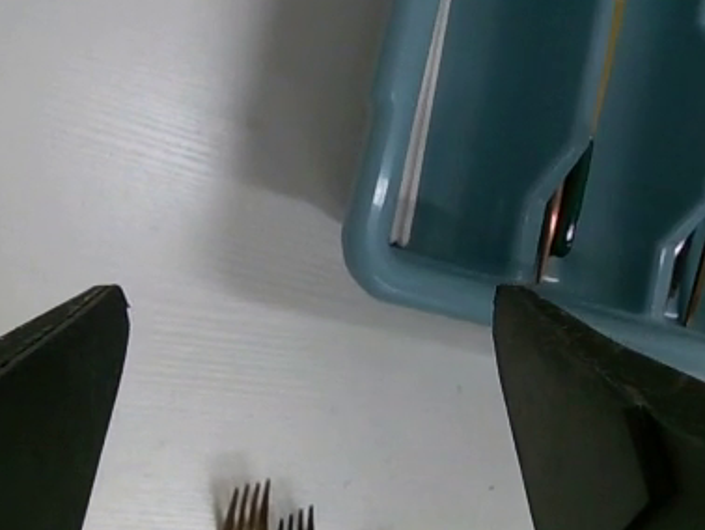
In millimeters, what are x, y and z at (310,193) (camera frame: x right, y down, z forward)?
(-23, -40, 398)

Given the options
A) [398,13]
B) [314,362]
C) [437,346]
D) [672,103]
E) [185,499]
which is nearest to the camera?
[398,13]

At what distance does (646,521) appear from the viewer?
79 mm

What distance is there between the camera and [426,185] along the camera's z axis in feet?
1.402

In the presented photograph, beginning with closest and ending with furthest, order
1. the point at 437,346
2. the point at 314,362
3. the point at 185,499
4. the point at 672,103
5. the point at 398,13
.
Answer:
1. the point at 398,13
2. the point at 185,499
3. the point at 314,362
4. the point at 437,346
5. the point at 672,103

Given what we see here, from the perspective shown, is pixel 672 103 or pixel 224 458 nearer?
pixel 224 458

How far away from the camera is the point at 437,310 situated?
0.334 meters

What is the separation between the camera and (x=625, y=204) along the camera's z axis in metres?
0.491

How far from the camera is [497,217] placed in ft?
1.377

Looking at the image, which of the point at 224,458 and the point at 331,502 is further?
the point at 331,502

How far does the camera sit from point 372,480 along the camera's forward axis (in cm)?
43.3

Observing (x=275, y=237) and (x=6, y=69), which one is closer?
(x=6, y=69)

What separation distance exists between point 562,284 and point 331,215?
17.4 centimetres

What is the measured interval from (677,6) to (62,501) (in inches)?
19.87

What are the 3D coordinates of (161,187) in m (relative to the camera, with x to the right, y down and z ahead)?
(-0.094, -0.038, 0.355)

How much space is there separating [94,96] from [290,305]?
147 millimetres

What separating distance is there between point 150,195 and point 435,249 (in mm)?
167

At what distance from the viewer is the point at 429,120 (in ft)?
1.400

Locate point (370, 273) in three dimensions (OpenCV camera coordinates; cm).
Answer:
(0.7, 0.3, 31.2)

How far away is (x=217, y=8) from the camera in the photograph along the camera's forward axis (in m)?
0.363

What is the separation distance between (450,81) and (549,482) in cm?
34.9

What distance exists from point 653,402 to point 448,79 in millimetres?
367

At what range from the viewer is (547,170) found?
1.316 ft
